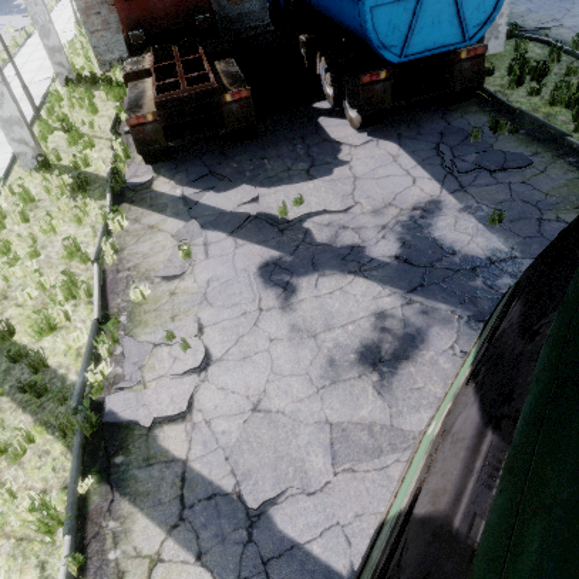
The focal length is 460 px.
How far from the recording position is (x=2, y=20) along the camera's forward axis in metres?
29.9

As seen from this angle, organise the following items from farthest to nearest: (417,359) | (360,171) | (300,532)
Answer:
1. (360,171)
2. (417,359)
3. (300,532)

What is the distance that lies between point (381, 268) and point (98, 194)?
259 inches

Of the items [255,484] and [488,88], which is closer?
[255,484]

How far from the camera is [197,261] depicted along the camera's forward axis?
305 inches

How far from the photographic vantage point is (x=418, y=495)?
2247mm

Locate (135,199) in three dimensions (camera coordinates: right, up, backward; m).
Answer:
(-3.34, 1.95, -9.43)

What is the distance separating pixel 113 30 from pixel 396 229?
14.8 m

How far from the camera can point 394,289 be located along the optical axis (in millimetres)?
6793

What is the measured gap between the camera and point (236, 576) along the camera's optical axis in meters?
4.54

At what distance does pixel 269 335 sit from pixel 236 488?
203 cm

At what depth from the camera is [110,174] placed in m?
10.2

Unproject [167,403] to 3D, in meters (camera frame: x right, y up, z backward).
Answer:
(-1.55, -1.39, -5.81)

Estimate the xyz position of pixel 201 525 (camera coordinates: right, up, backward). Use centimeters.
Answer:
(-91, -234, -487)

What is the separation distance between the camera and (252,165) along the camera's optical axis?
31.9ft

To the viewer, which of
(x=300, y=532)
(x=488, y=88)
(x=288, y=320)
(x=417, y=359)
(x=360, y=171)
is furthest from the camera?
(x=488, y=88)

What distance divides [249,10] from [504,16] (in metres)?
9.51

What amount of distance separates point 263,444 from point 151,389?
5.67 ft

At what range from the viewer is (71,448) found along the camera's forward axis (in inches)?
219

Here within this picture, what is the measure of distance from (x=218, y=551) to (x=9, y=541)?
89.6 inches

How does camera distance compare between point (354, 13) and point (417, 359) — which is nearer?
point (417, 359)

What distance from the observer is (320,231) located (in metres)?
7.93

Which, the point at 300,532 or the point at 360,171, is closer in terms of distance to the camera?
the point at 300,532
